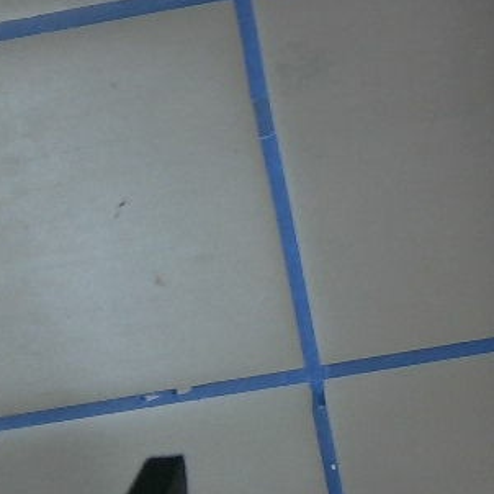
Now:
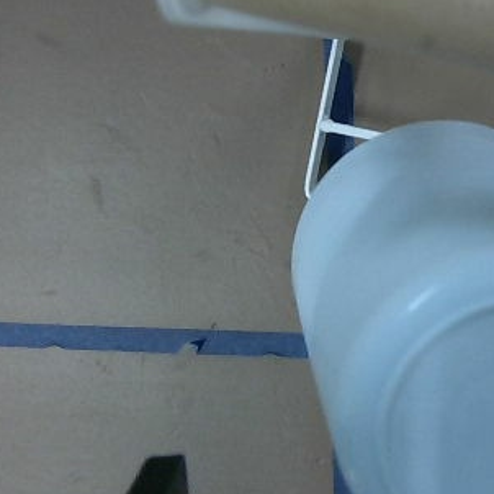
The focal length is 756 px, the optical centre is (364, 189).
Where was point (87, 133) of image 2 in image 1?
out of view
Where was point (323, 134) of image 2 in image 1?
out of view
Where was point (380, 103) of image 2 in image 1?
out of view
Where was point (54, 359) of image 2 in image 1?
out of view
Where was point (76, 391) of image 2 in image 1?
out of view
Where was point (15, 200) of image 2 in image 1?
out of view
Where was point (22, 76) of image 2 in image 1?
out of view
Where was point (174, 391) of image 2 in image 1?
out of view
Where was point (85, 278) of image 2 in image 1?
out of view
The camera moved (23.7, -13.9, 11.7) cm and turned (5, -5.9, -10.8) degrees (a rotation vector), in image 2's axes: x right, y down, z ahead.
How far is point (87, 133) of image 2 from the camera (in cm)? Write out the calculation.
Same point in image 1: out of view, so can't triangulate
Estimated depth ≈ 28.2 cm
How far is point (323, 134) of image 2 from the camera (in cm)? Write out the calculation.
Same point in image 1: out of view, so can't triangulate
Estimated depth ≈ 26.9 cm
